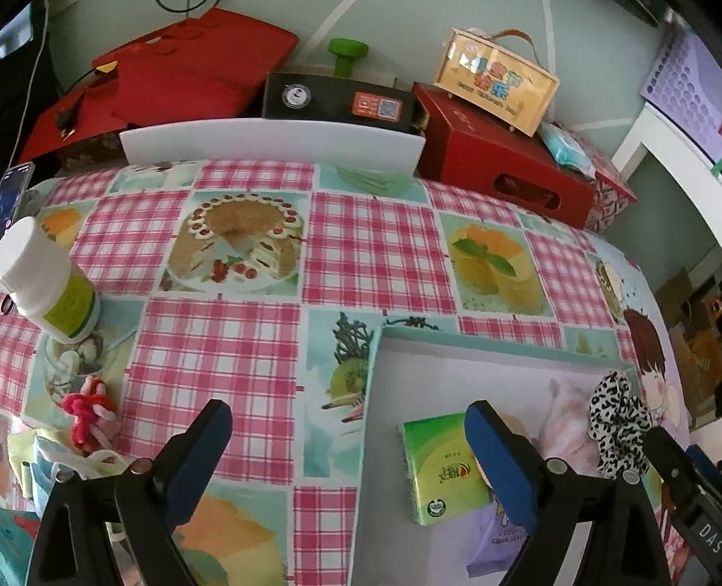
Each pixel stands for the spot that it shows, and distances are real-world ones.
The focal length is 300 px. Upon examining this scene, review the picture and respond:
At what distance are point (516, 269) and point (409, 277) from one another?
0.409 feet

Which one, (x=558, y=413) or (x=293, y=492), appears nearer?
(x=293, y=492)

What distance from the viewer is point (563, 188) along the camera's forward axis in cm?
41.2

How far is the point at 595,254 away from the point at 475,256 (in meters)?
0.250

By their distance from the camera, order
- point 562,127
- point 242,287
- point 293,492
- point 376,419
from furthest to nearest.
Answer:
1. point 562,127
2. point 242,287
3. point 376,419
4. point 293,492

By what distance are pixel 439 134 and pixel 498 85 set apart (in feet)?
0.568

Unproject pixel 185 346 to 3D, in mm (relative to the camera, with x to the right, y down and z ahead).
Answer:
(-118, 34, 177)

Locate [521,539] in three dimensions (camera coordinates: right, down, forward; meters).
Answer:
(0.106, 0.152, 0.122)

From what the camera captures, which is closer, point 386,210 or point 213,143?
point 386,210

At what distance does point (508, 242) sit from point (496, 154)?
0.173 m

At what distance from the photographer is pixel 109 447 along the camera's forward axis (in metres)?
0.117

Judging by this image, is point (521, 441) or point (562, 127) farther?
point (562, 127)

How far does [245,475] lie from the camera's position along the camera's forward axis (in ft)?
0.464

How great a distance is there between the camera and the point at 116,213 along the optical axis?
8.77 inches

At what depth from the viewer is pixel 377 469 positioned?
0.157 metres

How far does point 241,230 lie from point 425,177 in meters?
0.294

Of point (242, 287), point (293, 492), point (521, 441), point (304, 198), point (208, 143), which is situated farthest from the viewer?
point (208, 143)

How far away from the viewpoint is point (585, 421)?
0.515 feet

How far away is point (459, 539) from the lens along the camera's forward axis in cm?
13.6

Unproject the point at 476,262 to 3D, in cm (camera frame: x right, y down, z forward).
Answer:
(10.8, -2.9, 26.9)

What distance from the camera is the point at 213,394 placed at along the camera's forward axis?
6.46 inches

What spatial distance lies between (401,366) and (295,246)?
12.6cm

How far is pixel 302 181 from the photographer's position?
0.280 m
